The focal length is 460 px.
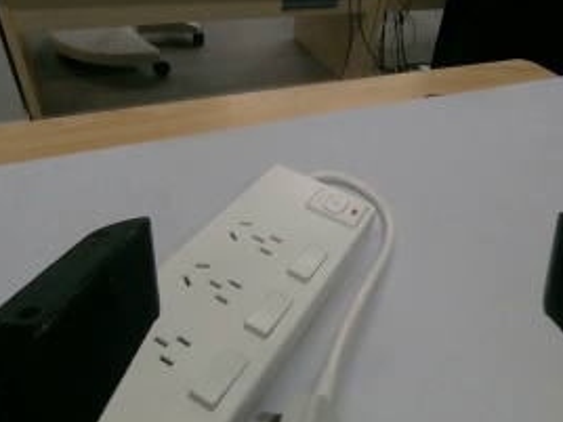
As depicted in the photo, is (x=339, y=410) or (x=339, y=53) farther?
(x=339, y=53)

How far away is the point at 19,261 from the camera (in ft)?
0.95

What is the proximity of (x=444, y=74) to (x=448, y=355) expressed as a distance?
45.6cm

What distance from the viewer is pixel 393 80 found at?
0.58 meters

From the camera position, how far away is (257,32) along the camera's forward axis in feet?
7.21

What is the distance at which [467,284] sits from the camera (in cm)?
30.5

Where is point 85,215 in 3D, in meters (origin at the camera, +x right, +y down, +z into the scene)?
(-0.137, 0.003, 0.325)

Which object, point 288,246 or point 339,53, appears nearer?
point 288,246

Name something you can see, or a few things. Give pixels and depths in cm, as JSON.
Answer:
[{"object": "power strip", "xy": [246, 305], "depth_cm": 24.9}]

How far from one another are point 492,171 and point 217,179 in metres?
0.25

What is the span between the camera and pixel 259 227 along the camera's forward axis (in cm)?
29.5

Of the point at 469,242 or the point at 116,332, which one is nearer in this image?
the point at 116,332

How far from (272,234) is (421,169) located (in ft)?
0.59

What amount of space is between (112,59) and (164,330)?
1.68 meters

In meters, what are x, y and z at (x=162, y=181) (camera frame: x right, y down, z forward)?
(-0.092, -0.023, 0.360)

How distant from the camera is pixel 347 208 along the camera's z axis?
1.028 feet

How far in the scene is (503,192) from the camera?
15.29 inches

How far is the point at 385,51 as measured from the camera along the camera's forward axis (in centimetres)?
174.5
